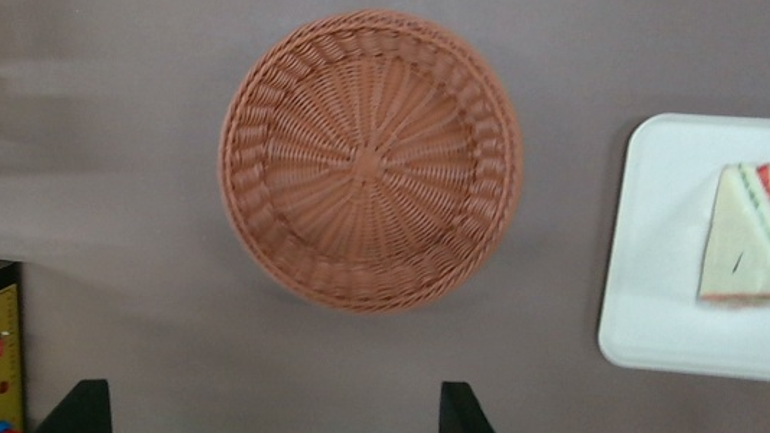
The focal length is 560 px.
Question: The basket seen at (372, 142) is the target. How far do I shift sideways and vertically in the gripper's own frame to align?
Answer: Go 2.7 inches to the right and 2.1 inches up.

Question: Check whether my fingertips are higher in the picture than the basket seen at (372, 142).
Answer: No.

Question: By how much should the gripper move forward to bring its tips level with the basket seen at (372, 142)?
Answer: 16.8 inches.

